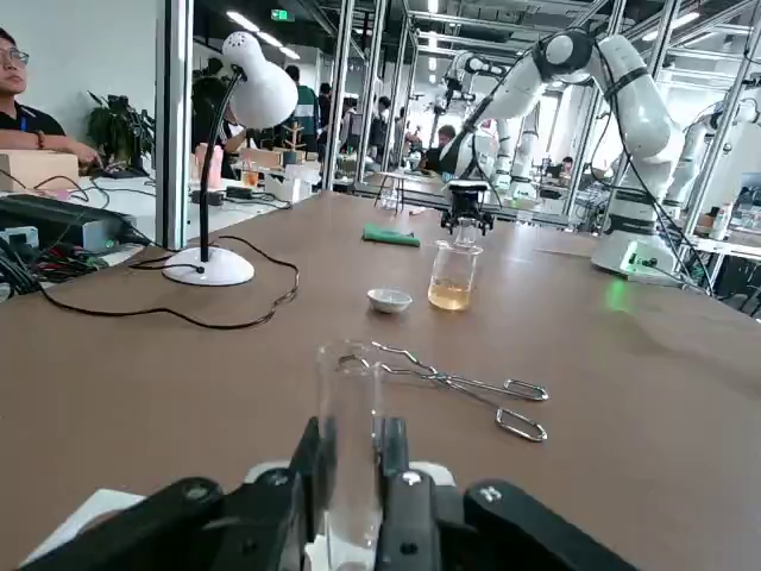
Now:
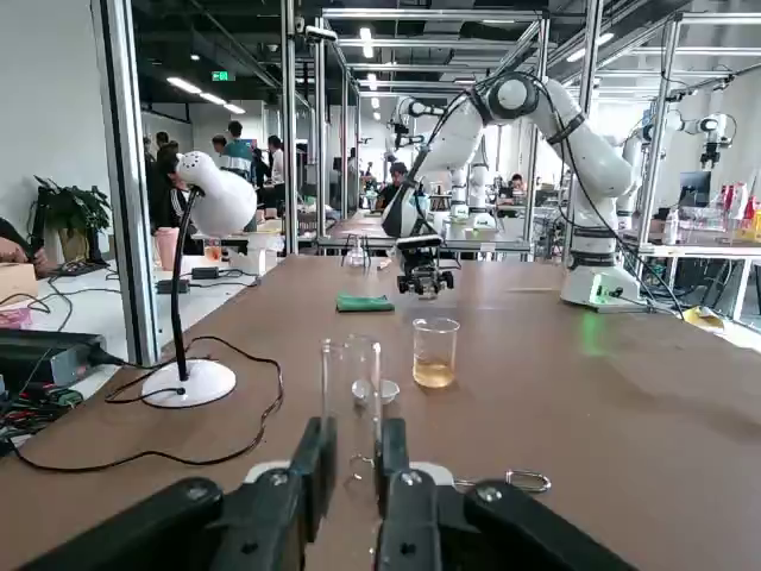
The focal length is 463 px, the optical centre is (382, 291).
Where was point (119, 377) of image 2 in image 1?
[144, 253]
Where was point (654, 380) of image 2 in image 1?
[674, 338]
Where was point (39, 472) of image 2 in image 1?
[61, 310]
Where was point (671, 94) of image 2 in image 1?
[750, 77]
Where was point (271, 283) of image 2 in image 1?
[302, 209]
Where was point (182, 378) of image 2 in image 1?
[203, 259]
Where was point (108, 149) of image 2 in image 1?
[158, 23]
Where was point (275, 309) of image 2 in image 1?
[302, 229]
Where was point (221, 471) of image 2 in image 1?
[228, 335]
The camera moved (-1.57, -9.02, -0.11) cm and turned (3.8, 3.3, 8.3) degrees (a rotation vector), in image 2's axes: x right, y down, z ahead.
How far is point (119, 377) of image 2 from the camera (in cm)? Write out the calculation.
Same point in image 1: (144, 253)
Lens distortion: small
Corrected for the turn = (144, 253) rotated by (-3.8, -3.3, -8.3) degrees = (109, 321)
Shift in y = 321 - 377 = -56 px
Pixels from centre = 321 - 291 = 30 px
Depth = (focal length * move down - pixels from centre * move ahead) / shift = (463 * (-9.02) - 30 * (-0.11)) / (-56) = (-4176.26 - (-3.3)) / (-56) = -4172.96 / (-56) = 74.5 cm
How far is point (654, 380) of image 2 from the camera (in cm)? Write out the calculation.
Same point in image 1: (674, 338)
Lens distortion: small
Corrected for the turn = (674, 338) rotated by (-3.8, -3.3, -8.3) degrees = (645, 327)
Shift in y = 327 - 380 = -53 px
Pixels from centre = 327 - 291 = 36 px
Depth = (focal length * move down - pixels from centre * move ahead) / shift = (463 * (-9.02) - 36 * (-0.11)) / (-53) = (-4176.26 - (-3.96)) / (-53) = -4172.3 / (-53) = 78.7 cm
